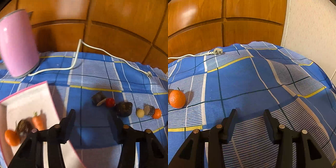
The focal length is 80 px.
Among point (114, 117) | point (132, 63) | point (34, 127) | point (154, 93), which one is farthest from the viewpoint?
point (132, 63)

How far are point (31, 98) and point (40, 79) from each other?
0.230 feet

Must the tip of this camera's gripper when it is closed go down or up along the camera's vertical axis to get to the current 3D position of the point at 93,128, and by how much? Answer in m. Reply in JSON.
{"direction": "down", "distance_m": 0.053}

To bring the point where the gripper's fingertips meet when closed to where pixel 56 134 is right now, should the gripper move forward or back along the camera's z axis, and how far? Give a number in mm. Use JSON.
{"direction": "back", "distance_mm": 63}

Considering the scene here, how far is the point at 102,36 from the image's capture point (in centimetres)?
31.8

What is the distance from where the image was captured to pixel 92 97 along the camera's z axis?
189 millimetres

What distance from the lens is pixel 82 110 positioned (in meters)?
0.18

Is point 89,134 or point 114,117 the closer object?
point 114,117

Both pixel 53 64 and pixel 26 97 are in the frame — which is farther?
pixel 53 64

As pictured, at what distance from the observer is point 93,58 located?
0.33m

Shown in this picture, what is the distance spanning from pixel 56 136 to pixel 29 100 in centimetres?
16.9

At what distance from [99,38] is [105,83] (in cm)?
22.8

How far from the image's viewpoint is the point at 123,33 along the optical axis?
0.29 meters

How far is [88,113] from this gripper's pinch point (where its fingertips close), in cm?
5.7

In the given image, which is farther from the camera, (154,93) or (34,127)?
(154,93)

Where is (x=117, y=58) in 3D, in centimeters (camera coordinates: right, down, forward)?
(15.6, -12.3, 34.2)

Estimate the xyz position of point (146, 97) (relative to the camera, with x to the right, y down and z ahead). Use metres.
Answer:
(0.239, 0.045, 0.232)

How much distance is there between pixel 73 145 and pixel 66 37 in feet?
1.30

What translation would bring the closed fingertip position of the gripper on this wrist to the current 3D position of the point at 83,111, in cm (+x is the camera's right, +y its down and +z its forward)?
(-1.4, 2.1, 5.3)

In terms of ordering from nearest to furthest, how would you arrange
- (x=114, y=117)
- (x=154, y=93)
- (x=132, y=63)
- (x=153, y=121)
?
1. (x=114, y=117)
2. (x=153, y=121)
3. (x=154, y=93)
4. (x=132, y=63)

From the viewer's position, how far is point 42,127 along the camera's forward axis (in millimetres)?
131

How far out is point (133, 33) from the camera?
28.2 cm

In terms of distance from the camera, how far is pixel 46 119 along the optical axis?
0.502 ft

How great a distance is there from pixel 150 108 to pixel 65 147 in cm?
25.0

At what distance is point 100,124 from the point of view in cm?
16.3

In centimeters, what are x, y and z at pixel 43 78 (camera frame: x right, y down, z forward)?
(-12.9, -1.8, 23.0)

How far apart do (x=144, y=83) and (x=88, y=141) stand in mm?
317
